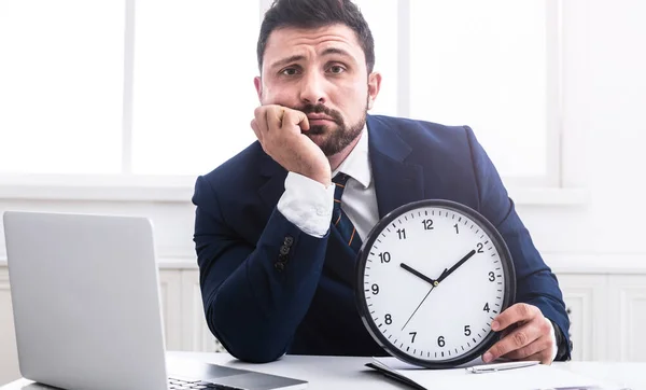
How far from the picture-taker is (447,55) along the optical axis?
3.12 meters

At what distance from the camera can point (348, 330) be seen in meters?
1.67

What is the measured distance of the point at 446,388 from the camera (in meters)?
1.11

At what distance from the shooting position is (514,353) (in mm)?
1312

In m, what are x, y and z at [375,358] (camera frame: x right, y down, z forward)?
(0.10, 0.30, 1.38)

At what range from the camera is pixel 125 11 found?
124 inches

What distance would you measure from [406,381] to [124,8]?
2483 mm

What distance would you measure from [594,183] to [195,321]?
1644 mm

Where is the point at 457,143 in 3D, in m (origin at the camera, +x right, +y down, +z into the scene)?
(0.32, -0.12, 1.80)

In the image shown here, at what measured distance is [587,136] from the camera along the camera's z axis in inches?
116

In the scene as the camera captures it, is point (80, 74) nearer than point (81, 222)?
No

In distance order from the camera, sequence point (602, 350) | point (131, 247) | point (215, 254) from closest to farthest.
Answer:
point (131, 247)
point (215, 254)
point (602, 350)

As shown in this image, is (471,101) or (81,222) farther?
(471,101)

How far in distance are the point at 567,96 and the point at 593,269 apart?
2.27 ft

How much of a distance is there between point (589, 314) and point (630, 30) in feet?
3.63

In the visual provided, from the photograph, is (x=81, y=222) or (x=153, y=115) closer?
(x=81, y=222)

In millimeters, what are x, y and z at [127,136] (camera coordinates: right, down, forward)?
(-823, -247, 3174)

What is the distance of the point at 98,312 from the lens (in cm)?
106

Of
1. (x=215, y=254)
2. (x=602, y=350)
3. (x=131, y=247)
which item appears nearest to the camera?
(x=131, y=247)

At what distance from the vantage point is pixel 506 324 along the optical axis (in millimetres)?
1273

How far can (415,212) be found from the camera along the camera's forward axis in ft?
4.30

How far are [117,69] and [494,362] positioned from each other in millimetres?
2416

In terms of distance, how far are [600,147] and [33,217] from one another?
238 centimetres
